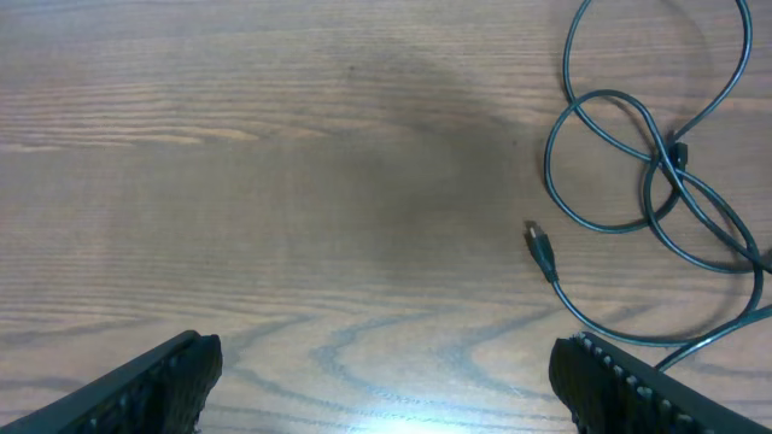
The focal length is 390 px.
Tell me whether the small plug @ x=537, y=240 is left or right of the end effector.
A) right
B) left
A
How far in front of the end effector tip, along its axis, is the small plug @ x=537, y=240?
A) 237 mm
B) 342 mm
A
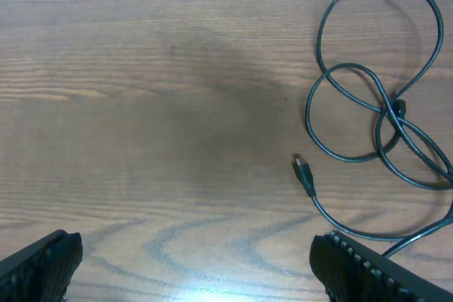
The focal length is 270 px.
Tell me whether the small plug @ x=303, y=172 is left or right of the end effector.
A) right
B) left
A
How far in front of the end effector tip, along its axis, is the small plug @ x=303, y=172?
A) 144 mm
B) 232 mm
B
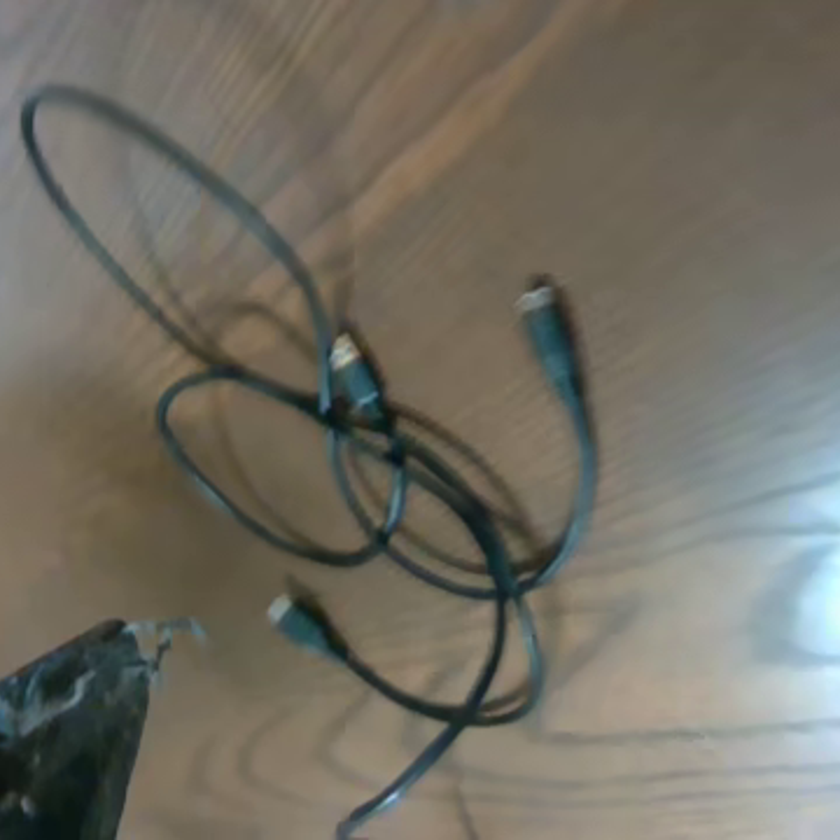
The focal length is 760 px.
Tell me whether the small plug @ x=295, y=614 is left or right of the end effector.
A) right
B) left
B
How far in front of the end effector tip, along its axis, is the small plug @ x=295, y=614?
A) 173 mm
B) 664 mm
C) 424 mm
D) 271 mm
D
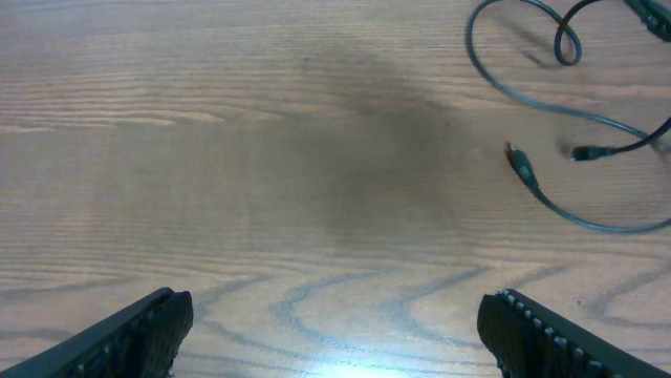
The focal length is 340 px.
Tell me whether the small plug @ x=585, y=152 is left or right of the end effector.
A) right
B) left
A
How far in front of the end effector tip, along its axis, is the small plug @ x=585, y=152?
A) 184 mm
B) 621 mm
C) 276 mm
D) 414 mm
C
